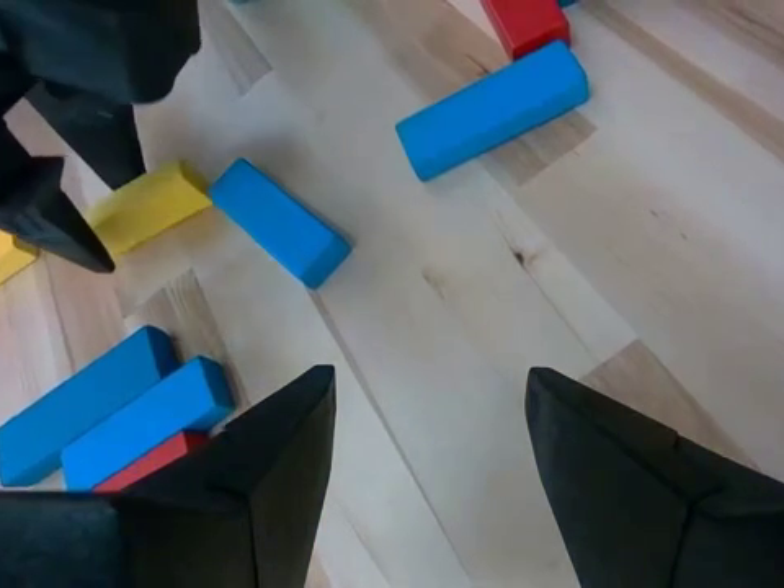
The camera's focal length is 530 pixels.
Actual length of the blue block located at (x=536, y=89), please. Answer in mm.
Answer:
approx. 74 mm
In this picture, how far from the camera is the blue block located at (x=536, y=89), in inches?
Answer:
approx. 8.1 in
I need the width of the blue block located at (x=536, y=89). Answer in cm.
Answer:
approx. 2.7 cm
